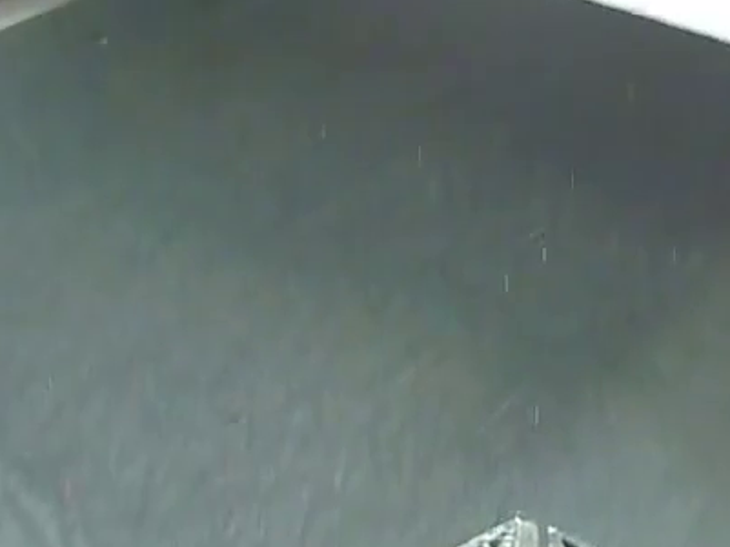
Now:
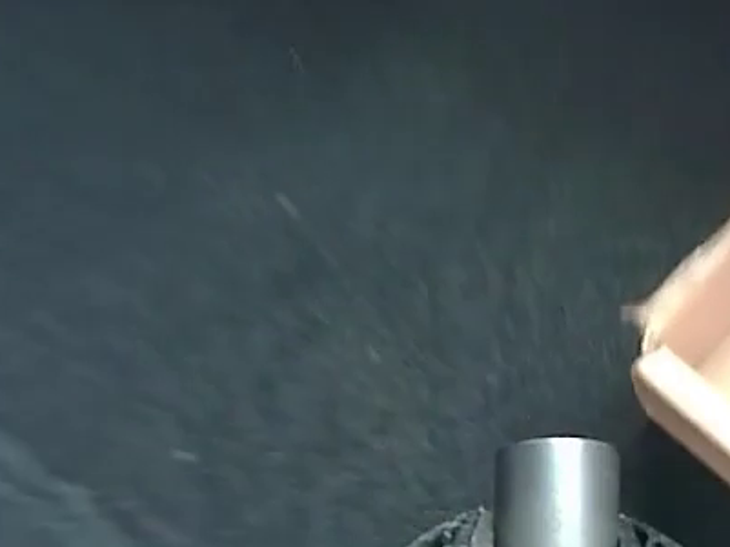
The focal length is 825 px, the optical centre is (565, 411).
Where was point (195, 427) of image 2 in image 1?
out of view
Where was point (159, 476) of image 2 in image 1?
out of view
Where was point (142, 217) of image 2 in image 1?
[380, 525]
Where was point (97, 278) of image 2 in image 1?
out of view
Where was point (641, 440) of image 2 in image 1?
out of view
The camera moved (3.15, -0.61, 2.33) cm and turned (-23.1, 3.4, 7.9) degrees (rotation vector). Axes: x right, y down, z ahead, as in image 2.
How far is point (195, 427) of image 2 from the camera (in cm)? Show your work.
Match in image 1: out of view, so can't triangulate
Estimated depth ≈ 17.4 cm
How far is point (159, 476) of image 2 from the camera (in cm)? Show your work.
Match in image 1: out of view, so can't triangulate
Estimated depth ≈ 17.3 cm
